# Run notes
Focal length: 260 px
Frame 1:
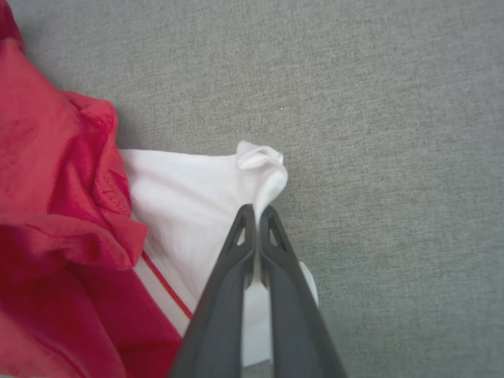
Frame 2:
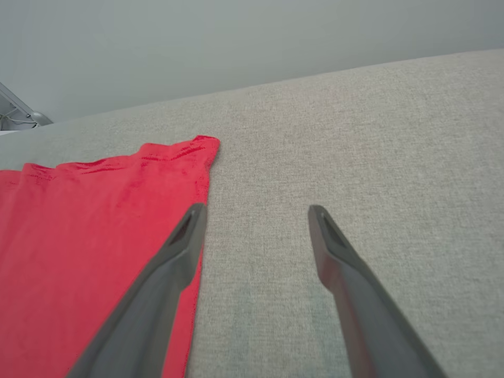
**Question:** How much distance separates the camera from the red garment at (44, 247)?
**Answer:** Approx. 24.6 cm.

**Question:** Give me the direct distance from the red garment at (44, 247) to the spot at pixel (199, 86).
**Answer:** Approx. 43.5 cm.

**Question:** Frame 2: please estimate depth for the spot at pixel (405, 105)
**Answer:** Approx. 25.0 cm.

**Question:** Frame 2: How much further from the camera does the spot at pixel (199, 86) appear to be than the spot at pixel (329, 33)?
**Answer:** Approx. 12.2 cm.

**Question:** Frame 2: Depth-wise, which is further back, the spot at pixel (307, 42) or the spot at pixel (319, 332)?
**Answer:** The spot at pixel (307, 42).

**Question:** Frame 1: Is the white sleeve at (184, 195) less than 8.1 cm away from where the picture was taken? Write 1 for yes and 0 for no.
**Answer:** 0

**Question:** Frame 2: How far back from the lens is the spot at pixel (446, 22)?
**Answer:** Approx. 40.7 cm.

